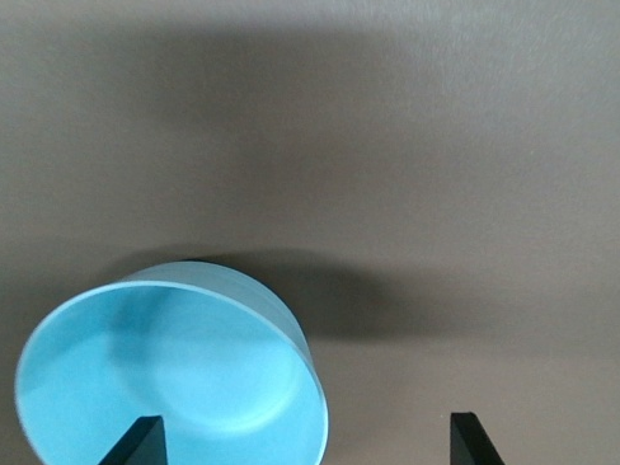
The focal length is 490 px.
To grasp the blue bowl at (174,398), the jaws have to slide left.
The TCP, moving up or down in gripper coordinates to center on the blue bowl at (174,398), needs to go 2.1 cm down.
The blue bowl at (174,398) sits 23.4 cm from the camera.
